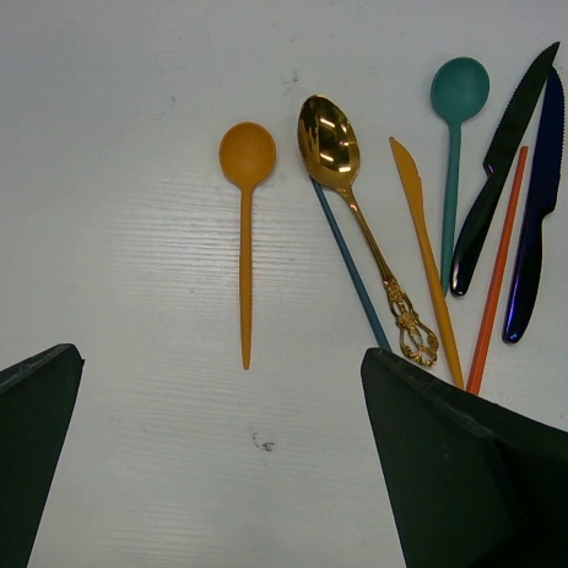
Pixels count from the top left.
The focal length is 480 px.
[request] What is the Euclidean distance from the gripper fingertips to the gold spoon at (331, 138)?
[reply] Approximately 23.6 centimetres.
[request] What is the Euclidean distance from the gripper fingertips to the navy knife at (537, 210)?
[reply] Approximately 30.0 centimetres.
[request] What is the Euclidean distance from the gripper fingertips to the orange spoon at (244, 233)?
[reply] Approximately 20.8 centimetres.
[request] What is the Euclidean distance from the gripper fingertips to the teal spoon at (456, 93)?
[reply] Approximately 30.7 centimetres.
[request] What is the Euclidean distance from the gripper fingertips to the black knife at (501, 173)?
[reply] Approximately 29.6 centimetres.
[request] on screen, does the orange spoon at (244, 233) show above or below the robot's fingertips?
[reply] Above.
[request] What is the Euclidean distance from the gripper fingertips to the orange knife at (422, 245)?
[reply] Approximately 23.9 centimetres.
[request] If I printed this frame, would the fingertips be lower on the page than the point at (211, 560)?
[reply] No.
